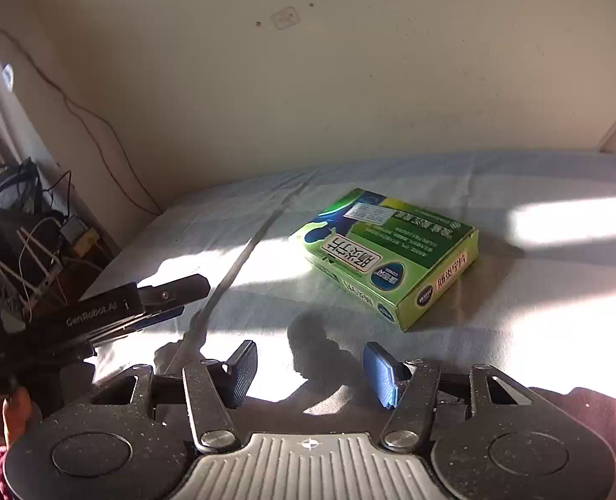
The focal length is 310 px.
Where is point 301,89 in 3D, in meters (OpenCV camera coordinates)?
(-0.009, -0.218, 0.385)

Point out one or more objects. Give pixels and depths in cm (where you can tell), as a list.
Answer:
- dark bag (22, 228)
- pale blue cloth (541, 313): 14.3 cm
- green carton (387, 256): 19.4 cm

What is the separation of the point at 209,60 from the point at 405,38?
28.5cm

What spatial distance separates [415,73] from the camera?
0.307m

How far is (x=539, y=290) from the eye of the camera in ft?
0.508

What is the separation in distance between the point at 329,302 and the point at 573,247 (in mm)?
189

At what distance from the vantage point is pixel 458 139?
34.0 cm

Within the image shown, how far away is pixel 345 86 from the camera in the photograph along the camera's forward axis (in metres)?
0.357

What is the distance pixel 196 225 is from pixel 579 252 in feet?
1.585

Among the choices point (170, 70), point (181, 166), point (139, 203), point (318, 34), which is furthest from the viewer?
point (139, 203)

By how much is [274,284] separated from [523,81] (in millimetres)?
346

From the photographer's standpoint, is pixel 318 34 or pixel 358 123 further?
pixel 358 123

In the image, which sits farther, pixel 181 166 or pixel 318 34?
pixel 181 166

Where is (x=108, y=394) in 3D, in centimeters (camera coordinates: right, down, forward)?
(-5.6, 3.9, 6.8)

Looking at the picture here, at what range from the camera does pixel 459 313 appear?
17.2 centimetres

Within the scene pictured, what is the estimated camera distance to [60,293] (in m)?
0.606

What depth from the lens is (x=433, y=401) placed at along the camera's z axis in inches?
2.66

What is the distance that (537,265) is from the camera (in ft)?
0.553
